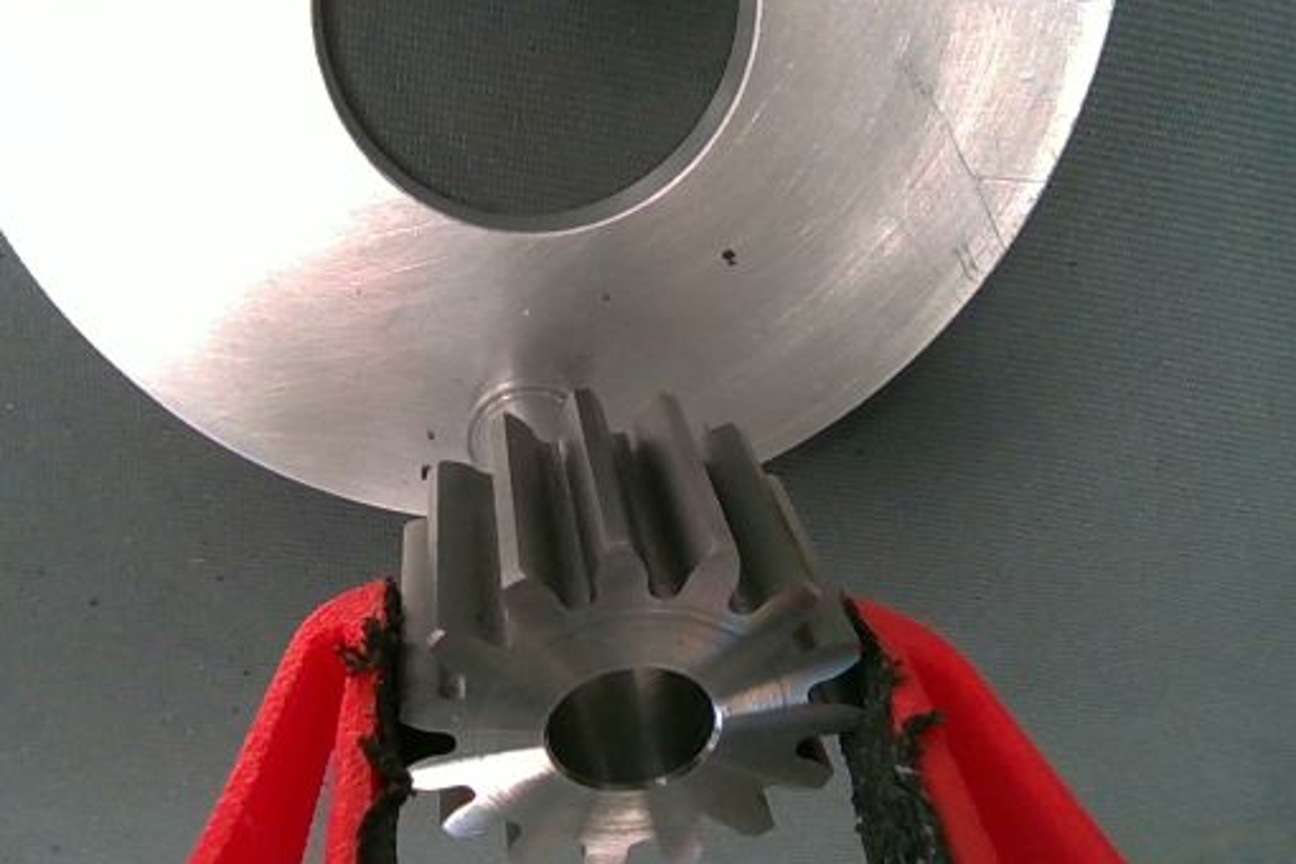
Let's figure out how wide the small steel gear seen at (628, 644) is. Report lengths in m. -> 0.038
